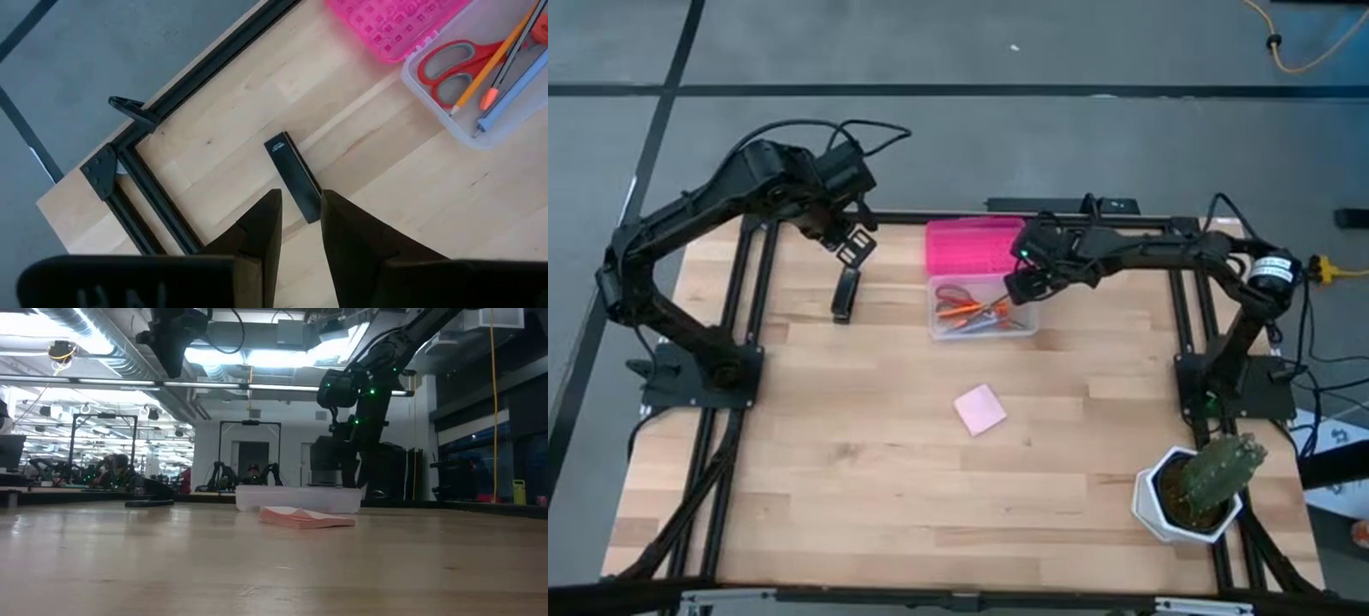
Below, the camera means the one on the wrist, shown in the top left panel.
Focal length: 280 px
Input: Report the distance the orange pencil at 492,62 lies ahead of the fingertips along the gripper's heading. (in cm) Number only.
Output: 24.3
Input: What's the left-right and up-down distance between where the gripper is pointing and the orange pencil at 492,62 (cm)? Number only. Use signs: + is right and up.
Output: (24.2, 4.9)
